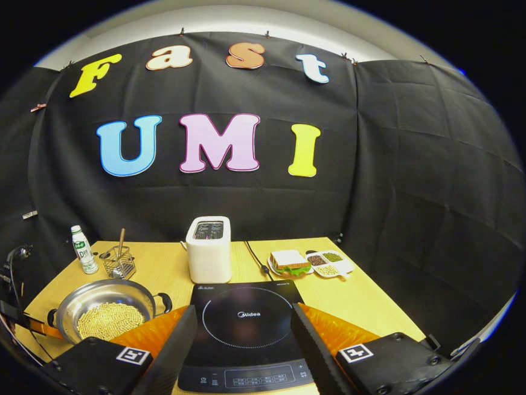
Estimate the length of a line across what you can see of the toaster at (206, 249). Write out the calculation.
True span ≈ 11.8 cm
Endpoints: (187, 250), (230, 249)
Span in pixels = √((230 − 187)² + (250 − 249)²) = 43 px
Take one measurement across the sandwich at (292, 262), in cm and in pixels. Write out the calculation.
True span ≈ 12.3 cm
Endpoints: (271, 264), (309, 262)
Span in pixels = √((309 − 271)² + (264 − 262)²) = 38 px
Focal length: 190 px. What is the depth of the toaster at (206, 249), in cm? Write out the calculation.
Depth = focal length × true span ÷ span in pixels = 190 × 11.8 ÷ 43 = 52.1 cm
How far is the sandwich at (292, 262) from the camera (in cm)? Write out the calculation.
Depth = focal length × true span ÷ span in pixels = 190 × 12.3 ÷ 38 = 61.5 cm
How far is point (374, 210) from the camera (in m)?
0.908
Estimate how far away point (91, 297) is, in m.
0.378
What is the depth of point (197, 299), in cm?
43.4
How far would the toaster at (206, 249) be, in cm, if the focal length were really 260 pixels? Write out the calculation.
Depth = focal length × true span ÷ span in pixels = 260 × 11.8 ÷ 43 = 71.3 cm
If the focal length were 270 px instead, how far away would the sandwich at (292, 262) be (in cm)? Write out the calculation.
Depth = focal length × true span ÷ span in pixels = 270 × 12.3 ÷ 38 = 87.4 cm
